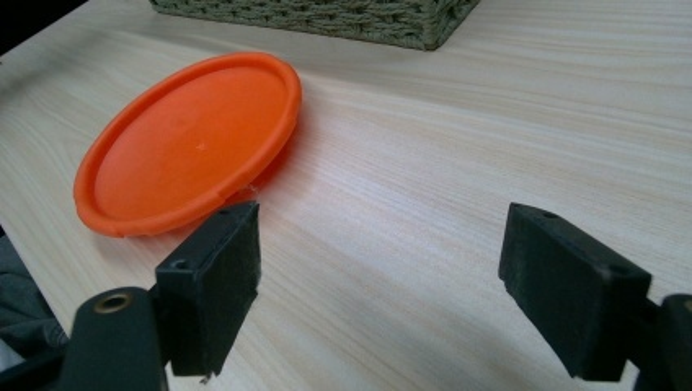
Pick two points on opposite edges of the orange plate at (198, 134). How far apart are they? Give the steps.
Actual span ≈ 14.4 cm
Edge pixels: (88, 225), (286, 65)
Span in pixels = sqrt((286 - 88)^2 + (225 - 65)^2) = 255 px
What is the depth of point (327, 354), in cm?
13.5
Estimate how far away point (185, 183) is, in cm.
21.0
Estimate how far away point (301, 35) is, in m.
0.288
